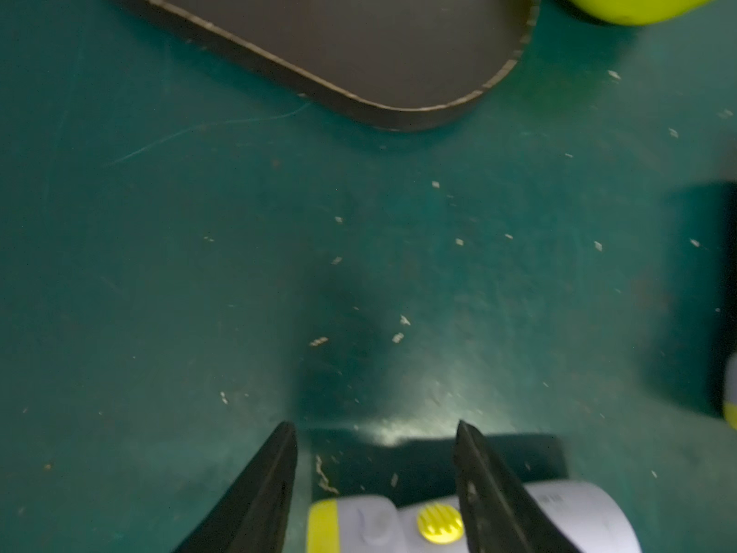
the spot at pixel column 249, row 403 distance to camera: 13cm
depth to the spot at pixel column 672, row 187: 15cm
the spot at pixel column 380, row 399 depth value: 14cm
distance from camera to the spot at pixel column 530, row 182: 15cm
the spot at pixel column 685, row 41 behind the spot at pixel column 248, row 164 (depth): 2cm
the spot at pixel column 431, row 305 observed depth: 14cm
